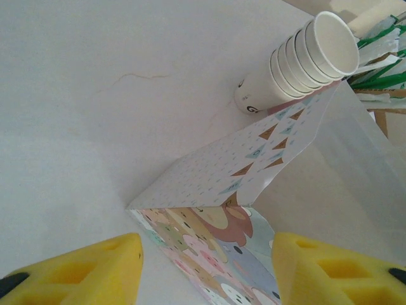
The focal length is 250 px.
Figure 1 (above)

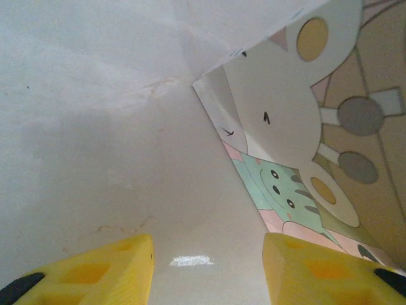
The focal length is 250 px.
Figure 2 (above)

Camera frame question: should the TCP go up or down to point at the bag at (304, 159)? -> Up.
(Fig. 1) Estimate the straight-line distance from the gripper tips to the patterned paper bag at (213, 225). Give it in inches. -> 2.1 inches.
